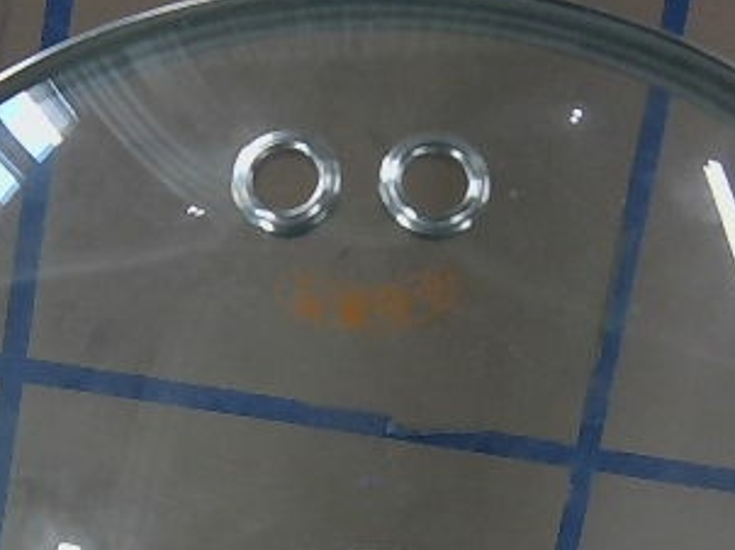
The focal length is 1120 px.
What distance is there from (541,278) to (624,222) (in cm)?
3.4

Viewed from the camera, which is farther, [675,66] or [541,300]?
[541,300]

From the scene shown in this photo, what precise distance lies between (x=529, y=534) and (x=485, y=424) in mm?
51

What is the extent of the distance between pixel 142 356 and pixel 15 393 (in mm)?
49

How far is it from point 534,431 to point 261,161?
26.5 cm

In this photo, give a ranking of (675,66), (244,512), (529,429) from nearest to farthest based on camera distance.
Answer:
(675,66)
(244,512)
(529,429)

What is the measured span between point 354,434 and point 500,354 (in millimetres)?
67

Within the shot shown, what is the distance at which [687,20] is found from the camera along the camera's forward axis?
0.46m

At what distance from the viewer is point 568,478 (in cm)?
46.9

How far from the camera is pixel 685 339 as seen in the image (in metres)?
0.42

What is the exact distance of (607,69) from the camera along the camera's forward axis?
0.20 meters

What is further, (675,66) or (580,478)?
(580,478)

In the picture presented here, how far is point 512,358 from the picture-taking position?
1.467ft

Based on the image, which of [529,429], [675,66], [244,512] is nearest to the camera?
[675,66]

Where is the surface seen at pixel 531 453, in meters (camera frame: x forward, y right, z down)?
(0.468, 0.068, 0.074)

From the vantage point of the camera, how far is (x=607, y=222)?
40.3 centimetres

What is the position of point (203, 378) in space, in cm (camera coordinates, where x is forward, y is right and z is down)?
(44.8, -6.6, 4.1)

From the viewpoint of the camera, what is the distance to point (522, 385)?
0.46 meters

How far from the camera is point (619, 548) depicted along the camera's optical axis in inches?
18.68

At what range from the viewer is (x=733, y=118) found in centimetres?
19.7

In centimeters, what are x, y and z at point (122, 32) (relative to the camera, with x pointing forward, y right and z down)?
(18.7, -4.0, -3.9)

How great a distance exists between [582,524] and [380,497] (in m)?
0.09

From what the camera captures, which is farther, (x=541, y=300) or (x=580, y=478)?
(x=580, y=478)
